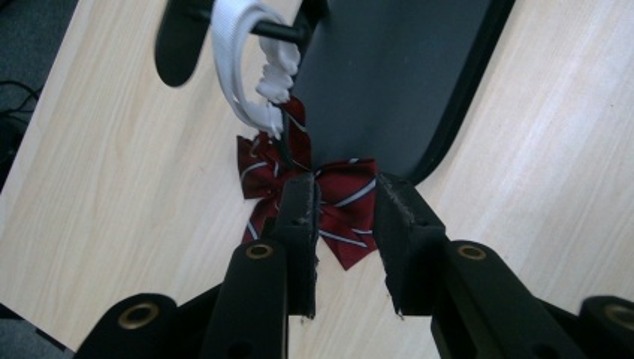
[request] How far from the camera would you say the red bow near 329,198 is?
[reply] Somewhere near 9.4 in.
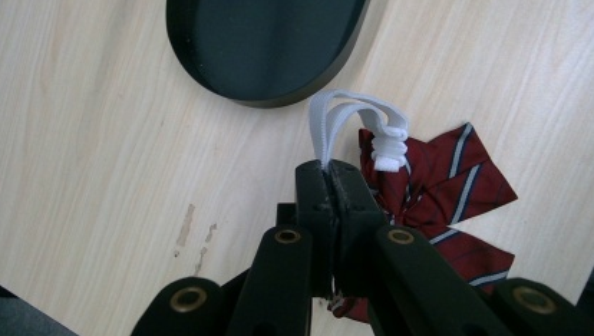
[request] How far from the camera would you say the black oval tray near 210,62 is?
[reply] Somewhere near 10.5 in.
